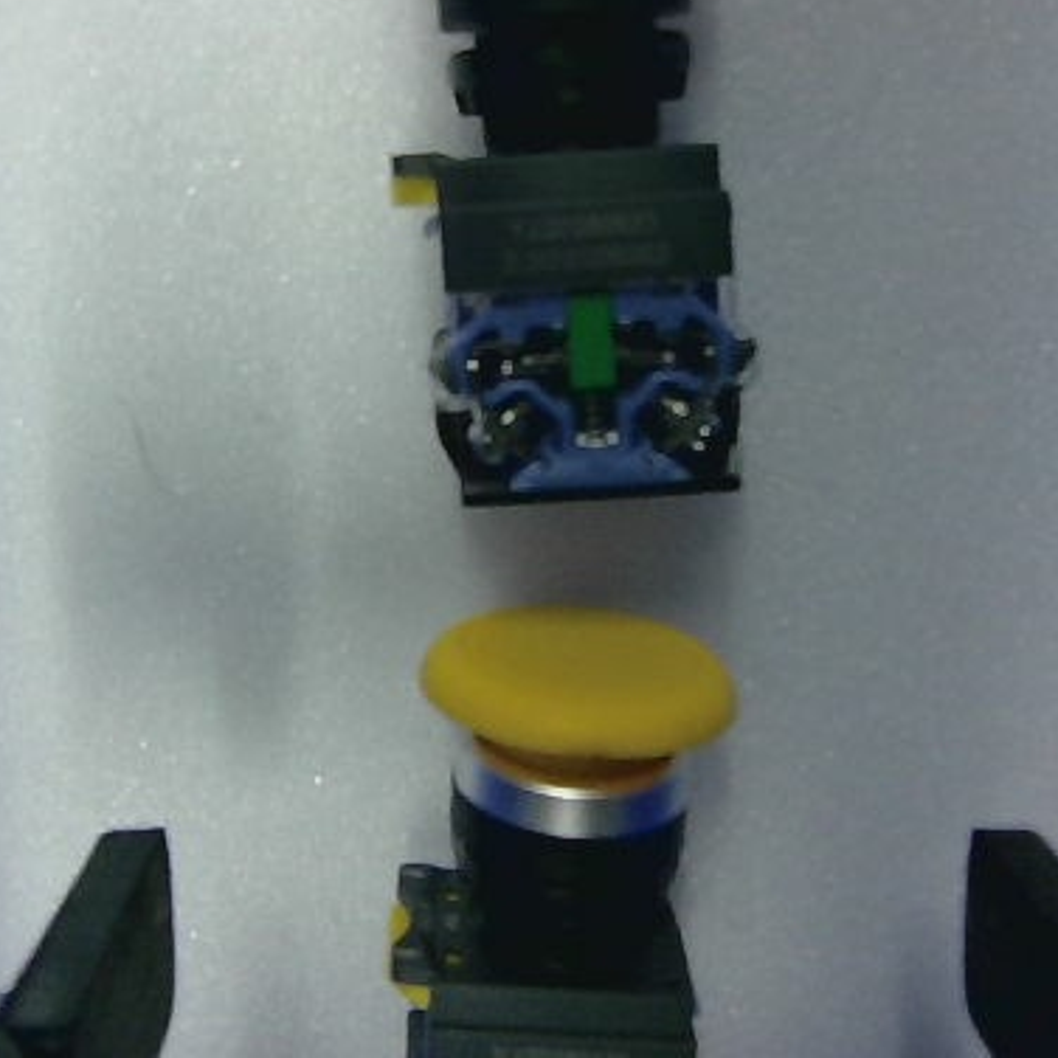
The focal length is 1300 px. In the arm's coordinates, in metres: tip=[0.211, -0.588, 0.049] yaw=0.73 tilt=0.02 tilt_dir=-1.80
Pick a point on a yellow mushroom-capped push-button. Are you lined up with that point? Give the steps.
Yellow mushroom-capped push-button: pixel (578, 738)
Spot straight below the gripper: (581, 854)
Error right in the image ≈ -0.001 m
Error up in the image ≈ 0.017 m
Image right, in the arm's axes = (cos(yaw), sin(yaw)) = (cos(0.73), sin(0.73)) = (0.745, 0.667)
Image up, in the arm's axes = (-sin(yaw), cos(yaw)) = (-0.667, 0.745)
Move = error right × image right + error up × image up = -0.001 × (0.745, 0.667) + 0.017 × (-0.667, 0.745) = (-0.012, 0.012) m
New position = tip + move = (0.211, -0.588) + (-0.012, 0.012) = (0.199, -0.576) m
Distance to move = √((-0.012)² + 0.012²) = 0.017 m
Lined up (within 0.02 m)? 0.017 < 0.02, so yes
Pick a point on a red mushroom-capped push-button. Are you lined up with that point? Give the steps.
Red mushroom-capped push-button: pixel (561, 161)
Spot straight below the gripper: (581, 854)
Error right in the image ≈ -0.003 m
Error up in the image ≈ 0.084 m
Image right, in the arm's axes = (cos(yaw), sin(yaw)) = (cos(0.73), sin(0.73)) = (0.745, 0.667)
Image up, in the arm's axes = (-sin(yaw), cos(yaw)) = (-0.667, 0.745)
Move = error right × image right + error up × image up = -0.003 × (0.745, 0.667) + 0.084 × (-0.667, 0.745) = (-0.058, 0.061) m
New position = tip + move = (0.211, -0.588) + (-0.058, 0.061) = (0.153, -0.527) m
Distance to move = √((-0.058)² + 0.061²) = 0.084 m
Lined up (within 0.02 m)? 0.084 ≥ 0.02, so no
